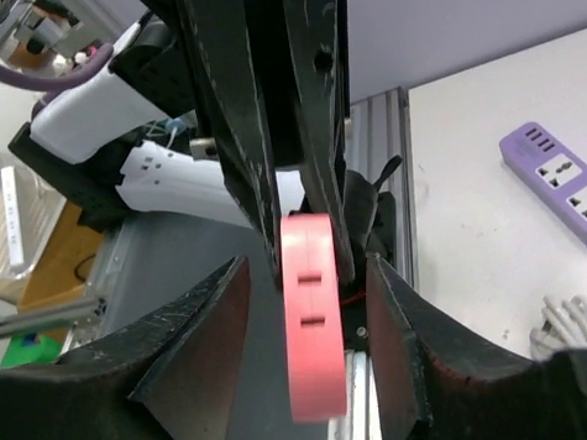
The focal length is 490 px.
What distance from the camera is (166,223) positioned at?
0.848m

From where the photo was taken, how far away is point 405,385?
0.069 m

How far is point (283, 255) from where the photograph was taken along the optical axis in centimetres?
15.7

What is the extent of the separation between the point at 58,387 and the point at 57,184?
0.505 metres

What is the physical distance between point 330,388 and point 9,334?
0.923 metres

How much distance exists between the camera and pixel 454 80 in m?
0.670

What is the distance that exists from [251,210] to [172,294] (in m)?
0.584

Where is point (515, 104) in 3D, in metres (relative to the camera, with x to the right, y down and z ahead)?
(0.280, -0.145, 0.588)

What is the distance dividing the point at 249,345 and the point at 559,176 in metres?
0.402

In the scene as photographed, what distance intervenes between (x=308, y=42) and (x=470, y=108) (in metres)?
0.511

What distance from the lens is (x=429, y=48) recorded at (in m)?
0.658

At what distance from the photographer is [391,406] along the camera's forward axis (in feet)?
0.282

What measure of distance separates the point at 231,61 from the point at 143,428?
13.7 cm

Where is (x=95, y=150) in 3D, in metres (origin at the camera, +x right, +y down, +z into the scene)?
(-0.185, -0.066, 0.464)

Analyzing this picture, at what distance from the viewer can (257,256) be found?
68.3 centimetres

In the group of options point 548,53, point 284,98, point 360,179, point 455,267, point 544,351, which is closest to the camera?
point 284,98

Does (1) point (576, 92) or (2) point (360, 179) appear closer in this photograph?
(2) point (360, 179)

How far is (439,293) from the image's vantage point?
510 millimetres

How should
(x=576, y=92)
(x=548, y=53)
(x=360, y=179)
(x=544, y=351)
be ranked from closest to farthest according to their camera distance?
(x=544, y=351), (x=360, y=179), (x=576, y=92), (x=548, y=53)

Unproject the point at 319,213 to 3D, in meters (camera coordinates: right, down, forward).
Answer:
(0.010, -0.003, 0.178)

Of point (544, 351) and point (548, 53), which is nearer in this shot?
point (544, 351)

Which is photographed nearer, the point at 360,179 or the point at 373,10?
the point at 360,179

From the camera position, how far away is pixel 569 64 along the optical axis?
0.576 m
